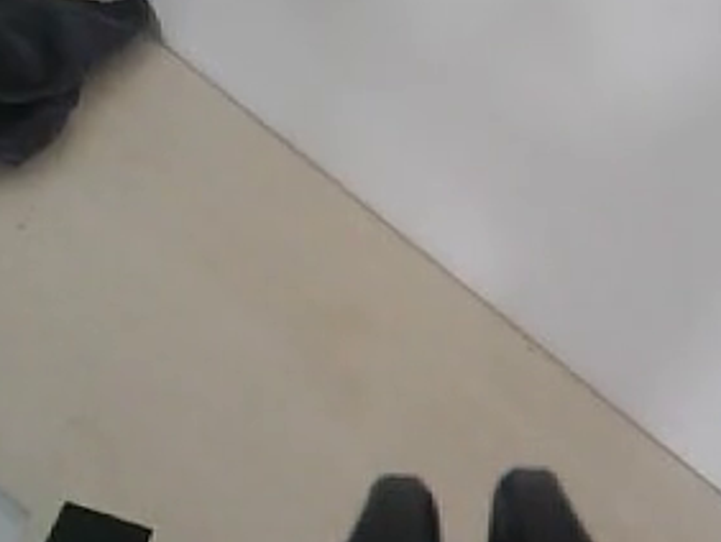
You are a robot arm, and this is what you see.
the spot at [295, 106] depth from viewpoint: 68.1 cm
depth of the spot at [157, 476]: 49.7 cm
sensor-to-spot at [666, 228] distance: 49.3 cm
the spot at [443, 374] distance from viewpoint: 56.3 cm
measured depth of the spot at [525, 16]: 51.5 cm
